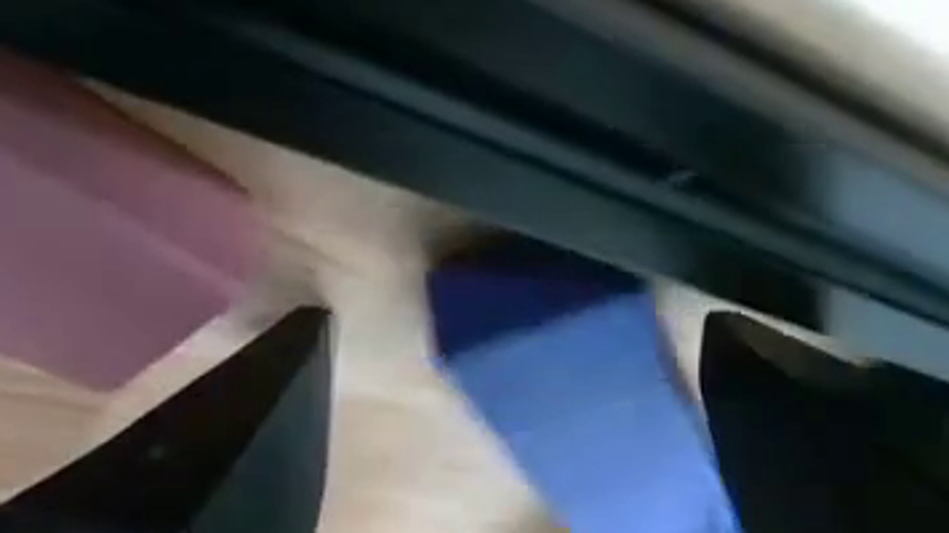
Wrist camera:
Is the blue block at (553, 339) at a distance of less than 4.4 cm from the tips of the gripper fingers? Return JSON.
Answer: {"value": true}
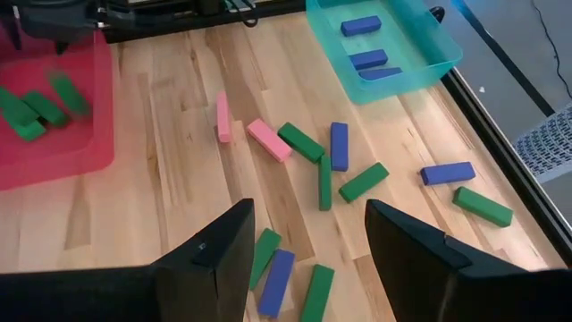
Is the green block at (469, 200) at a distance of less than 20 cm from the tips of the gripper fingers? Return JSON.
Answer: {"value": false}
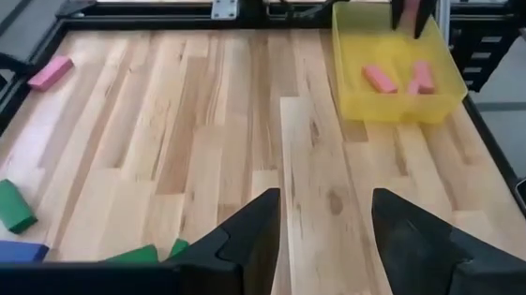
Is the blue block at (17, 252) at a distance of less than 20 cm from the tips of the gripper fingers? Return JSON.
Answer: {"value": false}
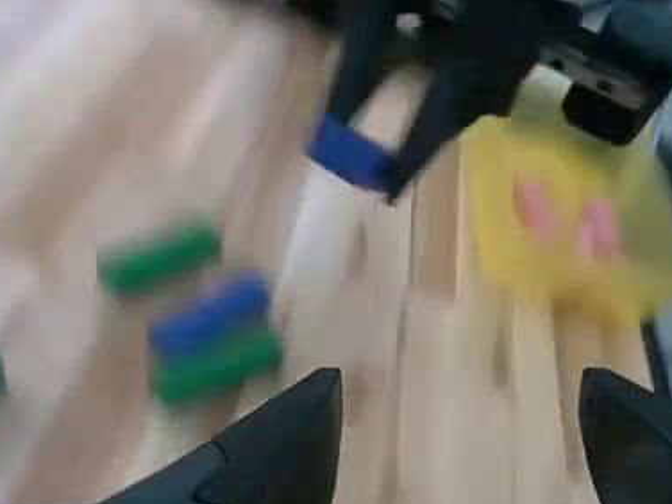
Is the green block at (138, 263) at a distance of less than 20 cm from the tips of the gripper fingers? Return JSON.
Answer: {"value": false}
